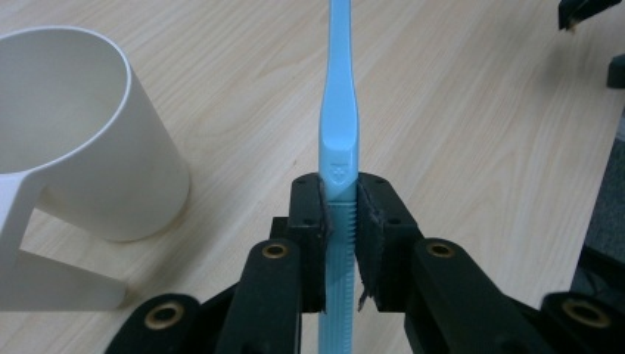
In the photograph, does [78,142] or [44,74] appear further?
[78,142]

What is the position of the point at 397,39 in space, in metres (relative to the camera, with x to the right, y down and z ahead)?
(0.077, -0.126, 0.292)

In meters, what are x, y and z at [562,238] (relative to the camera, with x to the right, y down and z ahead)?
(0.169, 0.041, 0.214)

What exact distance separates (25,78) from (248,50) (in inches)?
6.33

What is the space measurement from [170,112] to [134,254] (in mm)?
107

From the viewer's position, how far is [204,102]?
0.25m

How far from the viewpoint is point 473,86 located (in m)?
0.27

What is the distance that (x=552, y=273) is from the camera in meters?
0.20

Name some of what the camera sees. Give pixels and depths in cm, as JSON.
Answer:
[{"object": "light blue toothbrush", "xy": [339, 133], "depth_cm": 9.1}, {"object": "white mug", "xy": [81, 155], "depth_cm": 11.5}]

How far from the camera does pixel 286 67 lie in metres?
0.27

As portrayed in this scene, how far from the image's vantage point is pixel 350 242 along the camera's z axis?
3.81 inches

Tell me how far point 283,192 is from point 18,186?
0.14 meters

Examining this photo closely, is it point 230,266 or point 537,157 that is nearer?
point 230,266

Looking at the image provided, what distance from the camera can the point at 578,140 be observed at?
0.25 metres

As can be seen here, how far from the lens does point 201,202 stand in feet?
0.69

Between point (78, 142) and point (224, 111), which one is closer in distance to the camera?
point (78, 142)

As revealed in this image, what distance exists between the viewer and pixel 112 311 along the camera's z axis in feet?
0.59

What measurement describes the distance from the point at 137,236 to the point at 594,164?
1.074 ft
